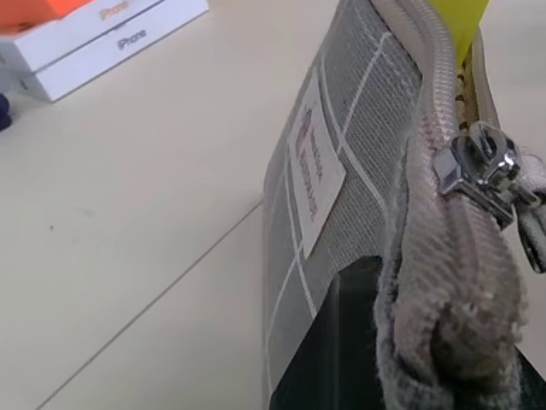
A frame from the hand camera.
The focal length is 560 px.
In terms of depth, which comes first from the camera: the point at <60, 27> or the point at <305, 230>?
the point at <305, 230>

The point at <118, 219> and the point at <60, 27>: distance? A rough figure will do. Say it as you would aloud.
twenty-six centimetres

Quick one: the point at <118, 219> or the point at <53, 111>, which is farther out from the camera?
the point at <53, 111>

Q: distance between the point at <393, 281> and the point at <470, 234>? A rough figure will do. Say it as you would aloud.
one centimetre

